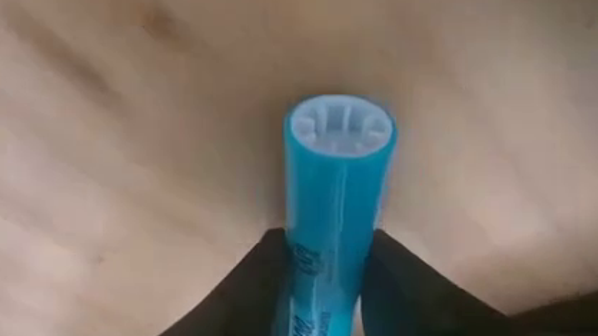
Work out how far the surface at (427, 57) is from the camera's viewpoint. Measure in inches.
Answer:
3.1 inches
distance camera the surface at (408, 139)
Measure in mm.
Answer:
91 millimetres
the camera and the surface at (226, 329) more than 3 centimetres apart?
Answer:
Yes
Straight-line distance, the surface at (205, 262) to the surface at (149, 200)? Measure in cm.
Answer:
2.7 centimetres
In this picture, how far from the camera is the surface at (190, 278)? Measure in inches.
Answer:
5.1 inches
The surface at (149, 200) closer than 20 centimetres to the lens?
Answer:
Yes
